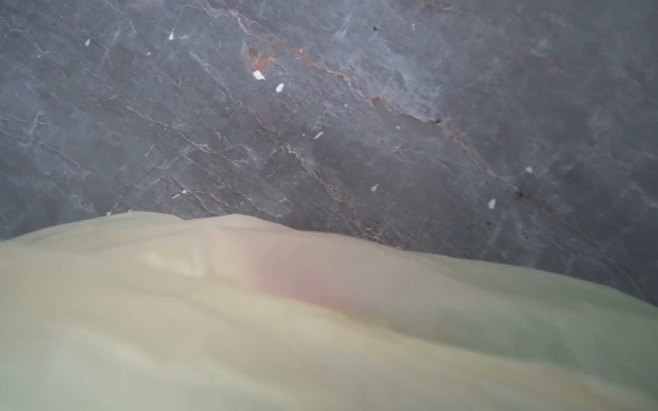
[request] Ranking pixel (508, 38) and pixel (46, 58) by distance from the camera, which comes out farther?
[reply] Pixel (46, 58).
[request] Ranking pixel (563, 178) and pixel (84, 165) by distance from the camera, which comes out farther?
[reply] Pixel (84, 165).
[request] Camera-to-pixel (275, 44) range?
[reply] Around 130 mm.
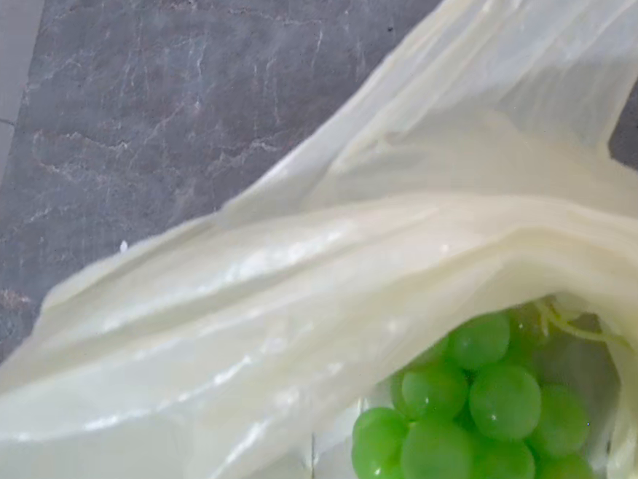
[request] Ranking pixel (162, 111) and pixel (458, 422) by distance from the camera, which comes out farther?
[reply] Pixel (162, 111).
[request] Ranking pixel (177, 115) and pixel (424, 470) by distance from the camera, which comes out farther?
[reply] Pixel (177, 115).
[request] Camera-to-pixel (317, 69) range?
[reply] Around 236 mm.
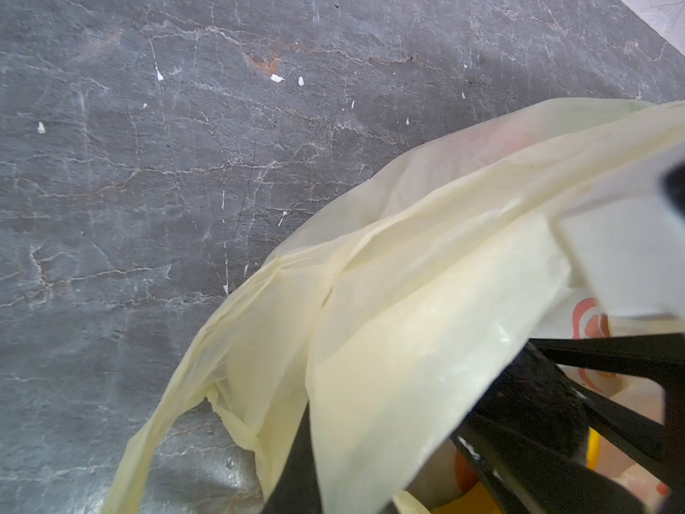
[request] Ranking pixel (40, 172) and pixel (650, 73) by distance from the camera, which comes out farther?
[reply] Pixel (650, 73).
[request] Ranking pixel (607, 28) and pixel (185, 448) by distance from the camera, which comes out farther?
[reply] Pixel (607, 28).
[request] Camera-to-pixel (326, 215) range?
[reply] Around 159 mm.
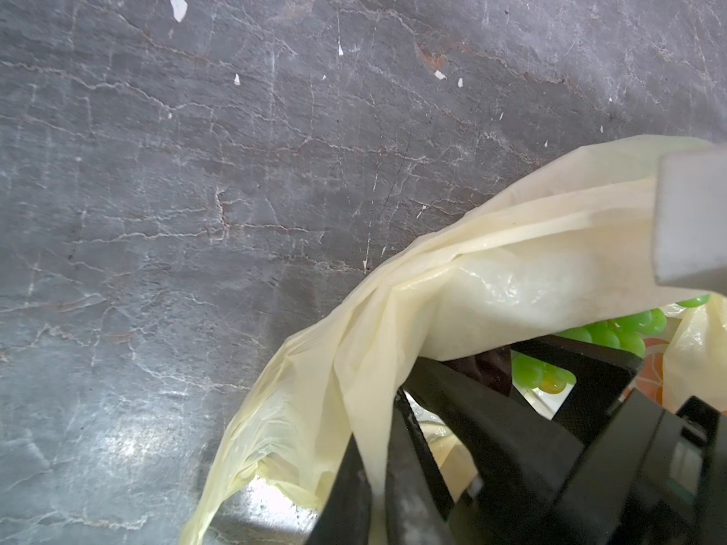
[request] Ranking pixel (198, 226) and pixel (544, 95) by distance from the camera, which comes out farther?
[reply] Pixel (544, 95).
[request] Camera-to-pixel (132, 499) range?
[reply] Around 134 mm.
